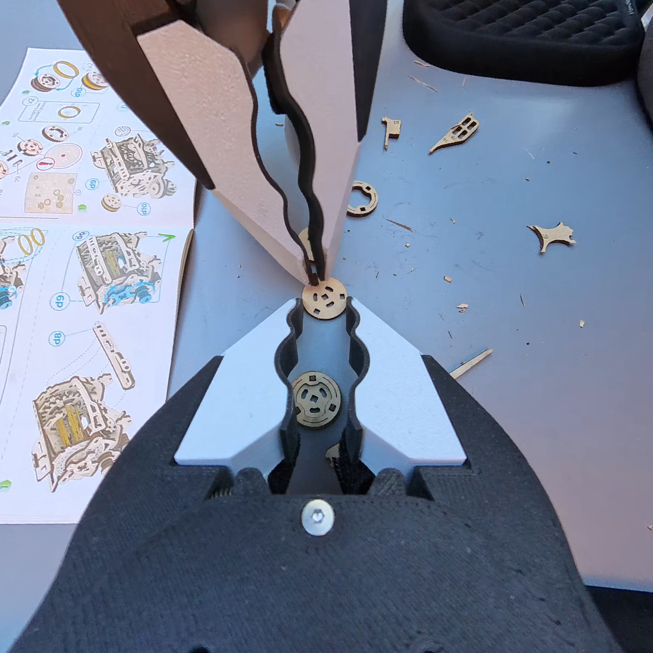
1. Let me know the depth of the spot at pixel (292,592).
Roughly 4.2 centimeters from the viewpoint.
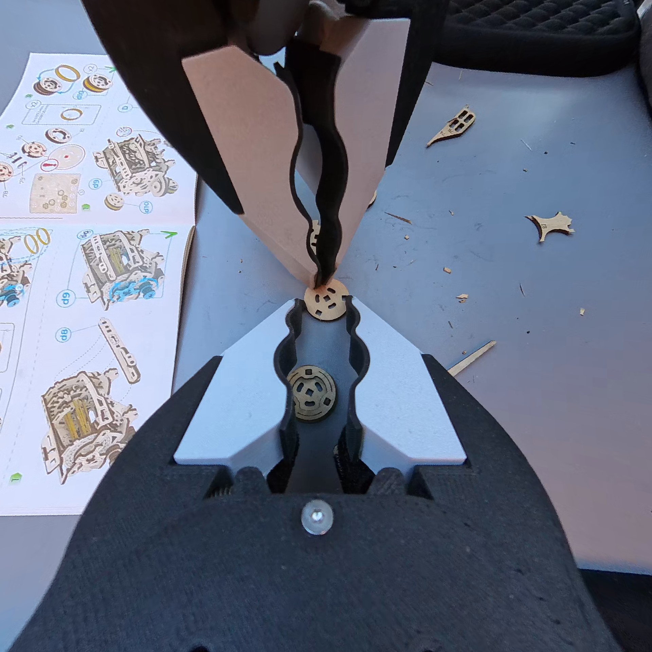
2. Let me know the depth of the spot at pixel (337,547).
Roughly 4.6 centimeters from the viewpoint.
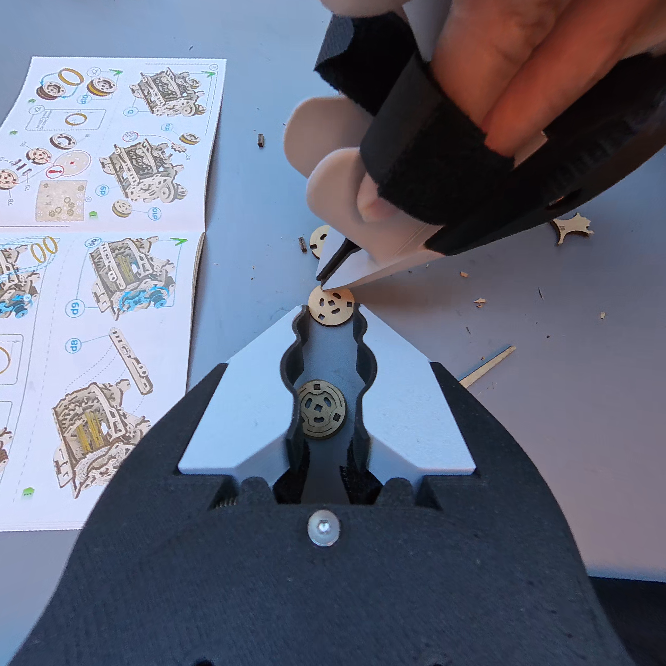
3. Let me know the depth of the spot at pixel (462,298).
Roughly 16.0 centimeters from the viewpoint.
